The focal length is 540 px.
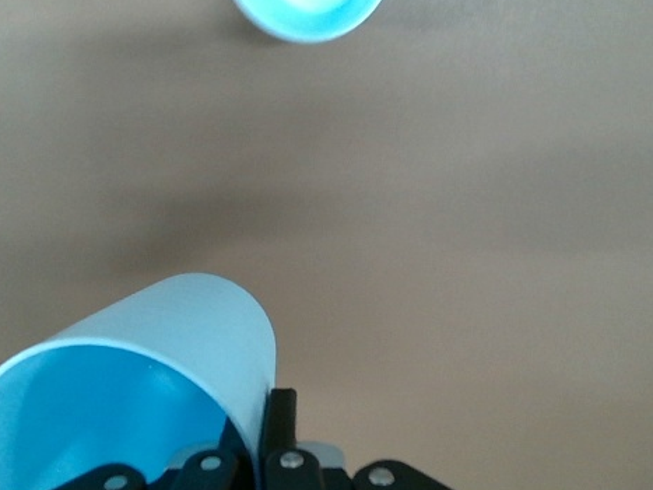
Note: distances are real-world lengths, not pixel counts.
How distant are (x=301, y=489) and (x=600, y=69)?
0.318 m

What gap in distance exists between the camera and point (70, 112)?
34.5 cm

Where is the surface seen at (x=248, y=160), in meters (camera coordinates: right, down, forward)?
(-0.052, -0.056, 0.355)

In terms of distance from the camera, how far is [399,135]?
0.347 m

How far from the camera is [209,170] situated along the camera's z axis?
0.358 m

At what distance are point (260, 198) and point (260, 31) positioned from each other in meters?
0.107

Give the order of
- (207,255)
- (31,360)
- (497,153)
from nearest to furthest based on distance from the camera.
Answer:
(31,360), (497,153), (207,255)

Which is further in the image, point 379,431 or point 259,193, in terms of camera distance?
point 379,431

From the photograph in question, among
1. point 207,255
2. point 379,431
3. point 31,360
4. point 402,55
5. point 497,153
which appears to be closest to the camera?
point 31,360

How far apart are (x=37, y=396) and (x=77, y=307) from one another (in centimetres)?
26.1

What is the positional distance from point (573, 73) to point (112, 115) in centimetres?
29.2

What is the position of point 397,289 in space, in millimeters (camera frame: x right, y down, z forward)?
(50, 31, 389)

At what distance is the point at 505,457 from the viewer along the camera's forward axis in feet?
1.460

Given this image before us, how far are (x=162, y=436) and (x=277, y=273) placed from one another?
0.626ft

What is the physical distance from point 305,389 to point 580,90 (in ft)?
0.934

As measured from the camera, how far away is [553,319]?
0.396 metres

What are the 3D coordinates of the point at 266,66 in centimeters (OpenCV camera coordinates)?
(-3.8, -11.2, 33.2)

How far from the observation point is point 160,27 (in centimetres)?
32.4

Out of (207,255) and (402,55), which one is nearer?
(402,55)

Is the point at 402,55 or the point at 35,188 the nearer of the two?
the point at 402,55

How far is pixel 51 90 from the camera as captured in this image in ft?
1.114

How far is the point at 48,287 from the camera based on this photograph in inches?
15.63

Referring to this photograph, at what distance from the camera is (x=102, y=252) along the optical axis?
1.261ft
